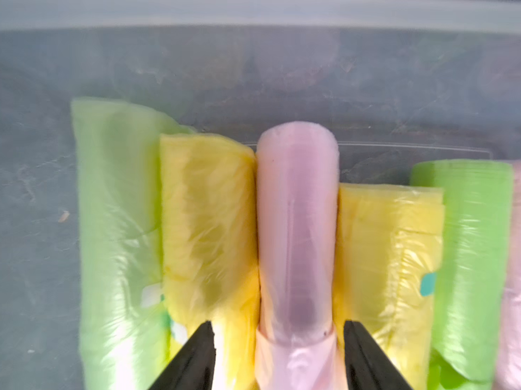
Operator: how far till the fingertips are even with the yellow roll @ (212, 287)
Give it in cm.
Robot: about 1.9 cm
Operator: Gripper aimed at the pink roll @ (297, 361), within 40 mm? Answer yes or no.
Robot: yes
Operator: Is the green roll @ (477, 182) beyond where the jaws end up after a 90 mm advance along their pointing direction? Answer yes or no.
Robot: no
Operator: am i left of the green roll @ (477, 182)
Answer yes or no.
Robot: yes
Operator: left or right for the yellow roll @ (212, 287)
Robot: left
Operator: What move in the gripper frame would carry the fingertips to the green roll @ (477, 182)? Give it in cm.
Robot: right: 9.9 cm, up: 4.5 cm, forward: 4.6 cm
